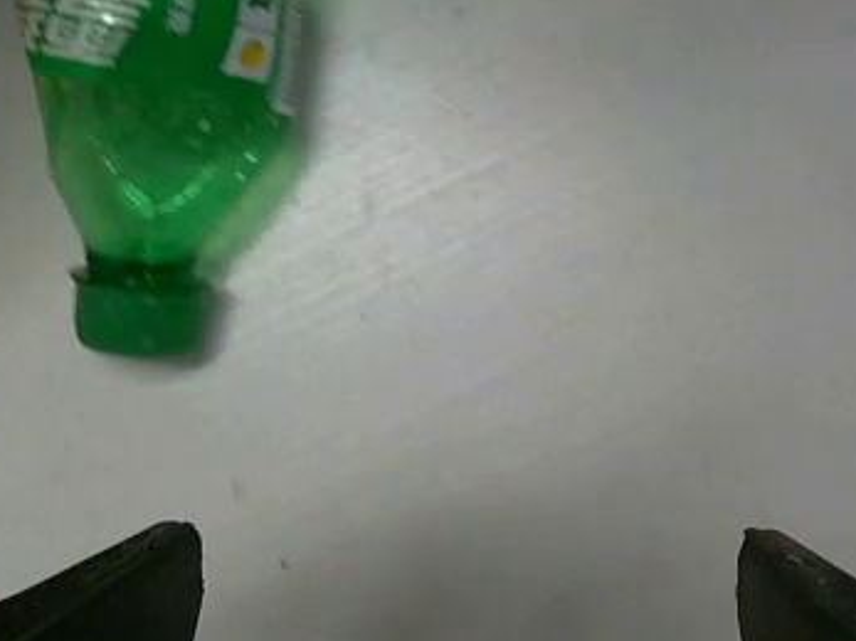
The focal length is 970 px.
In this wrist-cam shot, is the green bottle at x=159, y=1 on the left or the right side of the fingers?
It's left for the green bottle at x=159, y=1.
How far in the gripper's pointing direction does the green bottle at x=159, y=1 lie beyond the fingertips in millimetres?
It's 108mm.
